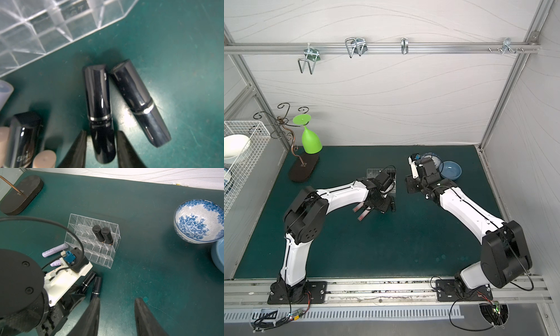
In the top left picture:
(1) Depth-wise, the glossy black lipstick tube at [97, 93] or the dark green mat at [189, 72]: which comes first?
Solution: That would be the glossy black lipstick tube.
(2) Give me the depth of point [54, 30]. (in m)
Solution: Point [54, 30] sits about 0.071m away.
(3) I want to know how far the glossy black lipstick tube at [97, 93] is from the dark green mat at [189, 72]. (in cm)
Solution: They're about 9.1cm apart.
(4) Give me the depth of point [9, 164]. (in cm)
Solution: Its depth is about 6.9cm.
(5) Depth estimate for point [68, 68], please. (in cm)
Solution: 7.9cm.
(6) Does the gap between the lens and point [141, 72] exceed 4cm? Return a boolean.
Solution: True
